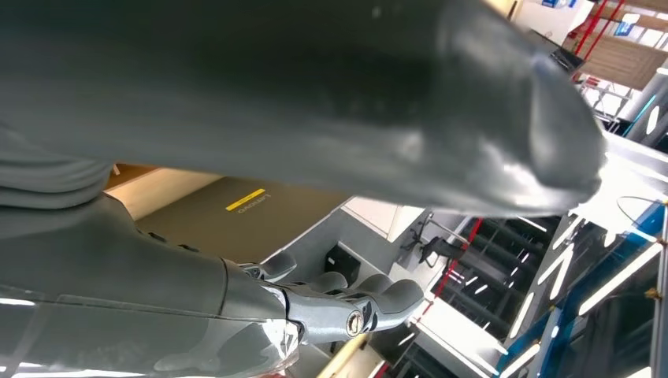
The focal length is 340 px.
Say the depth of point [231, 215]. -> It's 517mm away.
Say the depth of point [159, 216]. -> It's 528mm away.
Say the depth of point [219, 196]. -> It's 569mm away.
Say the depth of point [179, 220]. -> It's 514mm away.
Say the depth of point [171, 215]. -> It's 529mm away.
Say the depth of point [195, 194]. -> It's 581mm away.
